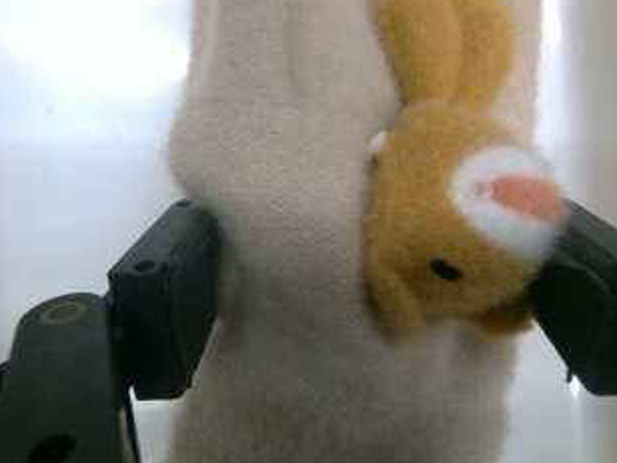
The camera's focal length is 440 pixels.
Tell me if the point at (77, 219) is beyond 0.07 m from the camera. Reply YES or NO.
YES
